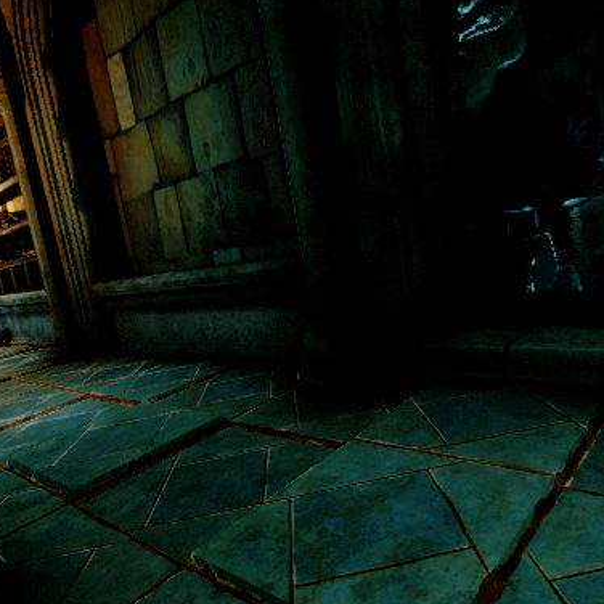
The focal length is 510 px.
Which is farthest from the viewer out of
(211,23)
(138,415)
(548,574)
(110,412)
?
(211,23)

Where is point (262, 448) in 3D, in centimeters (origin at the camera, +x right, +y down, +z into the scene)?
(-22, 76, 267)

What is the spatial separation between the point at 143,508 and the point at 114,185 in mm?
4628

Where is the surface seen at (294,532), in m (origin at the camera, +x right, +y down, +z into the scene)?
(-0.03, 0.80, 1.78)

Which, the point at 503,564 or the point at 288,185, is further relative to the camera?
the point at 288,185

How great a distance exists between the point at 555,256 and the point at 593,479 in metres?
30.7

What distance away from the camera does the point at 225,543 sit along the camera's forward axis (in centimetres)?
178

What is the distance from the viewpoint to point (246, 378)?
3.95 metres

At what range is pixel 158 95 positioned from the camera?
200 inches

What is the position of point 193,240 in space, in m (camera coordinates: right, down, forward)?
(-1.14, -0.64, 5.24)

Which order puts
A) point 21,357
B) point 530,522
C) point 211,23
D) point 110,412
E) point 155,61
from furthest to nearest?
point 21,357, point 155,61, point 211,23, point 110,412, point 530,522

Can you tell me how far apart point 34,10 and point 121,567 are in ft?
19.4

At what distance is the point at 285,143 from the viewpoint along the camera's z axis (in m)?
3.12

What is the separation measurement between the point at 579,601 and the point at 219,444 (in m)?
1.87

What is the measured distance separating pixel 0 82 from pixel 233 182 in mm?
3043

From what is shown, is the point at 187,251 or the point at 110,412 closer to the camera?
the point at 110,412

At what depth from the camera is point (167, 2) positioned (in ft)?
15.4

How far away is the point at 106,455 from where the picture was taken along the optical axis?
108 inches

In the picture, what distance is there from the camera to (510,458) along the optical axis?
6.76ft

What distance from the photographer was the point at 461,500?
5.99 ft

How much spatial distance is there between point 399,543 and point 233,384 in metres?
2.35

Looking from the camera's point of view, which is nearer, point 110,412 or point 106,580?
point 106,580

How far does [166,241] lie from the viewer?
5546mm
